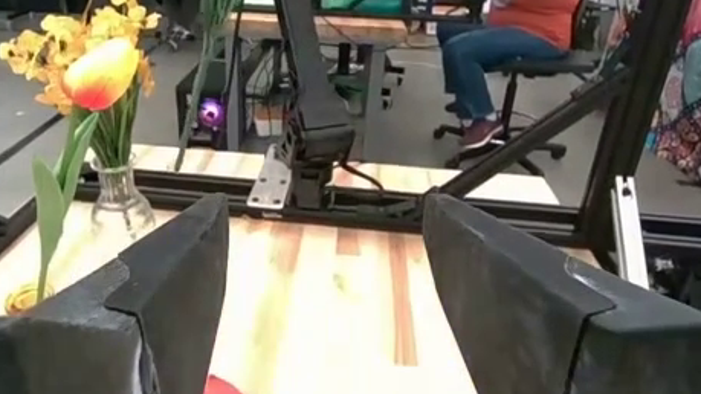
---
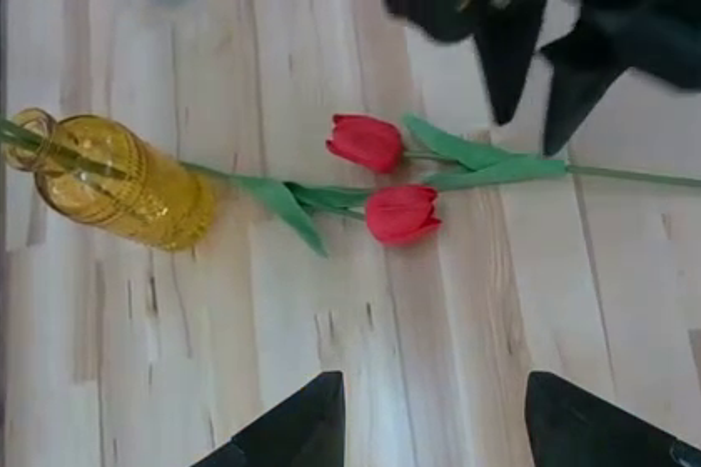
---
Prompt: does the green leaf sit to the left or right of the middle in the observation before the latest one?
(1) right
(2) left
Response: (2)

